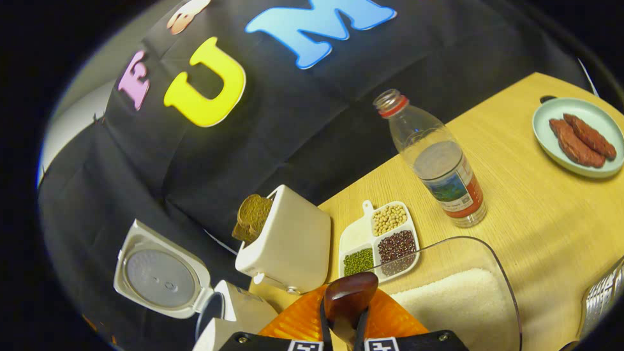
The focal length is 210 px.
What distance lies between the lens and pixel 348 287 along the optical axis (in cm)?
8.6

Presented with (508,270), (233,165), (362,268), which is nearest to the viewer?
(508,270)

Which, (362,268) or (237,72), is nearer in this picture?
(362,268)

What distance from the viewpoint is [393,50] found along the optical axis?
1.384 feet

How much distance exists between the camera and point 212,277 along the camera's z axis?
0.821 metres

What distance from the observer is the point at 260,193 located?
756 mm

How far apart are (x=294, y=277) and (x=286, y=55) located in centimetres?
62.3

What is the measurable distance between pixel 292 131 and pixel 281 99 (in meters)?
0.117

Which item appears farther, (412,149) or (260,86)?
(260,86)

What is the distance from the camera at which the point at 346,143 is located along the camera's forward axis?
1.983 ft

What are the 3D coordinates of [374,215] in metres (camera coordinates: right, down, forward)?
(0.125, 0.090, 0.391)

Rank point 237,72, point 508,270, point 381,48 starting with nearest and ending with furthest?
point 508,270
point 381,48
point 237,72

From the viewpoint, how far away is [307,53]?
0.484 meters

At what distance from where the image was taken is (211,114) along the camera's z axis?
2.022 feet

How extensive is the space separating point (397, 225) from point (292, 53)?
56.6cm

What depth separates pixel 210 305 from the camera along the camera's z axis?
352mm

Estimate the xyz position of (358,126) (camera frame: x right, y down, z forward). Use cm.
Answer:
(13.0, -16.1, 56.8)

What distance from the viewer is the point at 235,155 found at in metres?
0.691

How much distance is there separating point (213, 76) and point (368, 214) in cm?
66.3

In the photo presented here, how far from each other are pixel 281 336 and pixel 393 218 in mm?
319

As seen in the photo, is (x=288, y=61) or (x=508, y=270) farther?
(x=288, y=61)

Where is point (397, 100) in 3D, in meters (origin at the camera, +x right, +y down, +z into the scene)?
(0.074, -0.080, 0.166)

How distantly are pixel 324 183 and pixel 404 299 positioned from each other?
1.697ft
